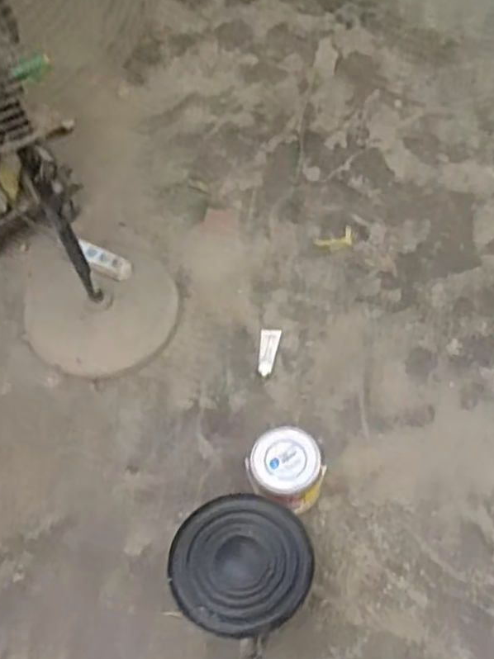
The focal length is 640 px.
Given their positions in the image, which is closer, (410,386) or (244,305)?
(410,386)

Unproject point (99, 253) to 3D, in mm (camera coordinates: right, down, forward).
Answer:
(-382, -182, 1815)

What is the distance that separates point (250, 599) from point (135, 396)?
67.2 centimetres

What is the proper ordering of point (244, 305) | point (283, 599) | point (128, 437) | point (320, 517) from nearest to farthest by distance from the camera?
point (283, 599), point (320, 517), point (128, 437), point (244, 305)

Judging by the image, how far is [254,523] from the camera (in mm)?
1263

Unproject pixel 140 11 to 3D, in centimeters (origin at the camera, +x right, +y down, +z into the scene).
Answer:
(-34.5, -102.8, 248.3)

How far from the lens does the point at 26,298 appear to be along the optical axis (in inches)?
72.29

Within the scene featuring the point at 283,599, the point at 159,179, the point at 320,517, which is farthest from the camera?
the point at 159,179

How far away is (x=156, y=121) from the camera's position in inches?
85.31

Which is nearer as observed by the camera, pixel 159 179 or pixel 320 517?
pixel 320 517

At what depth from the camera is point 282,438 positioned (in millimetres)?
1404

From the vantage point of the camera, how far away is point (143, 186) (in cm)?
203.7

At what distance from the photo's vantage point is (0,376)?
176.7cm

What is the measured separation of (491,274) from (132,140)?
112.7cm

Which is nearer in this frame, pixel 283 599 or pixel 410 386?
pixel 283 599

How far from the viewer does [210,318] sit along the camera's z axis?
180.1cm

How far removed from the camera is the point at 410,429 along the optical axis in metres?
1.570

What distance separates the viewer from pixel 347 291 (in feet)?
5.918

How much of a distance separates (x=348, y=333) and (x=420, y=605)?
726 mm

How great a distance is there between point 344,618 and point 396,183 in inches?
49.41

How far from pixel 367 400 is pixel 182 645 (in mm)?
741

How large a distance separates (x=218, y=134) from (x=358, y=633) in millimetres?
1523

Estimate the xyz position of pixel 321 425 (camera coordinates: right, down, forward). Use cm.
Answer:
(18.8, 24.3, 159.7)
